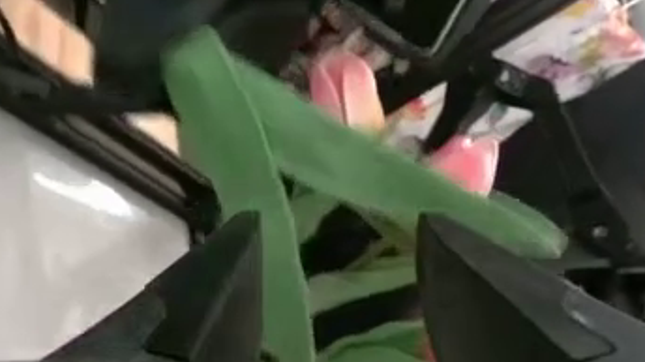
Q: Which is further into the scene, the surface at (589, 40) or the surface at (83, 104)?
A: As for the surface at (589, 40) and the surface at (83, 104), the farther away is the surface at (589, 40).
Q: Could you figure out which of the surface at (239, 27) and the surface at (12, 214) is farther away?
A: Of the surface at (239, 27) and the surface at (12, 214), the one sitting further away is the surface at (12, 214).
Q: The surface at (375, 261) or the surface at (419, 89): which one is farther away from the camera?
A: Of the surface at (375, 261) and the surface at (419, 89), the more remote from the camera is the surface at (419, 89).
